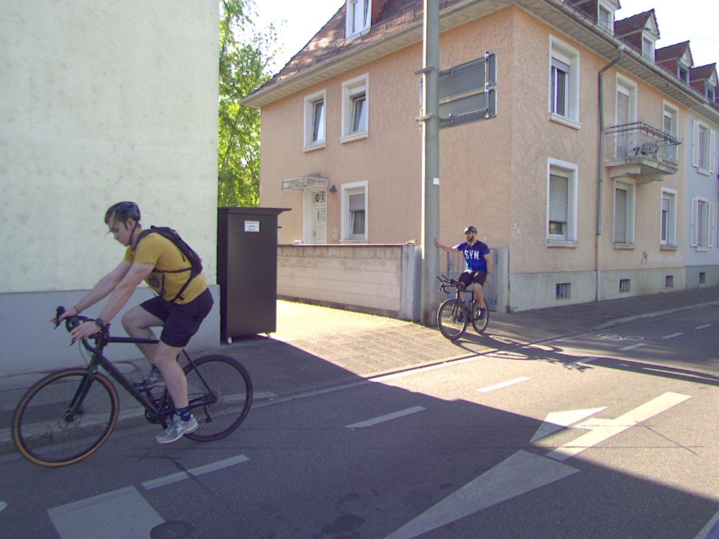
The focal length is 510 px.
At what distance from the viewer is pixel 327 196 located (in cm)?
1750

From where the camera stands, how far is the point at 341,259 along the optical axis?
11594 mm

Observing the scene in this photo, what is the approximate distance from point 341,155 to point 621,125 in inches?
364

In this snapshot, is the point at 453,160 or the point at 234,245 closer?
the point at 234,245

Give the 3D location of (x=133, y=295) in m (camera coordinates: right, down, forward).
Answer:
(-1.67, 0.18, 3.68)

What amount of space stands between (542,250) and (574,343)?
477 centimetres

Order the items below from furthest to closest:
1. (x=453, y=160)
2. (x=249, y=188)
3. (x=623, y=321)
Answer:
1. (x=249, y=188)
2. (x=453, y=160)
3. (x=623, y=321)

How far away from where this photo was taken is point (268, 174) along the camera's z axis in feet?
66.6

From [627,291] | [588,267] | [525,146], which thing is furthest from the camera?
[627,291]

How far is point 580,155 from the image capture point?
14.4 m

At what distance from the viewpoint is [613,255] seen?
52.6 ft

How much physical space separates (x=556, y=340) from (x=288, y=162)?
42.7 feet

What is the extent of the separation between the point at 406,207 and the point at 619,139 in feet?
23.6

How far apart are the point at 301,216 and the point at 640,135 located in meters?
11.9

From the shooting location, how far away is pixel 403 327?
360 inches

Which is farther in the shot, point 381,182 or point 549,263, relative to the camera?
point 381,182

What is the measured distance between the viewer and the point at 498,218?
12524 mm

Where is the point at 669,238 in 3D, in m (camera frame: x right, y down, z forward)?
(12.06, -1.17, 20.05)

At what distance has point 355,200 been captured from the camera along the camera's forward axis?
16672 mm

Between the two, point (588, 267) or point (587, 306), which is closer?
point (587, 306)

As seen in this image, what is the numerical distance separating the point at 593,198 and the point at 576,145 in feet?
5.78

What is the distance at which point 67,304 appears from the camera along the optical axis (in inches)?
145

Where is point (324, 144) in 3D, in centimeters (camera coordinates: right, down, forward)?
(-121, -419, 1745)
